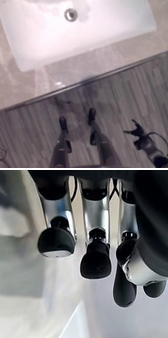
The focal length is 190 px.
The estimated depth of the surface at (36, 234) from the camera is 141 mm.
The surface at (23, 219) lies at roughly 128 mm from the camera.
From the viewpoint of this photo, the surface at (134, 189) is 66 mm away.
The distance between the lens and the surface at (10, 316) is 108 mm.
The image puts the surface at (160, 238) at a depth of 67 mm.
